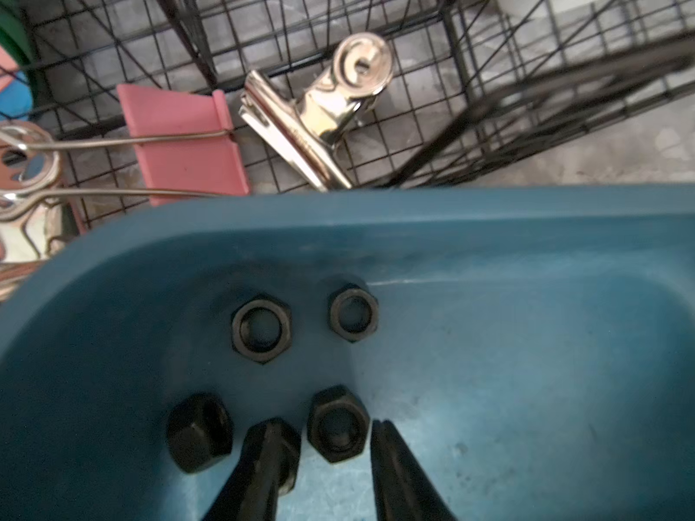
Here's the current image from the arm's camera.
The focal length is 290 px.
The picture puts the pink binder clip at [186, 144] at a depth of 89 mm.
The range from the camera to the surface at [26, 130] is 80 mm.
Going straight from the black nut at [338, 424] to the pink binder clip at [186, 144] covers 103 mm.
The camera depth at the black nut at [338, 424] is 105 mm.
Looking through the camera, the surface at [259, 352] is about 96 mm away.
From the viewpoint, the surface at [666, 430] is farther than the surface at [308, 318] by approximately 22 mm.
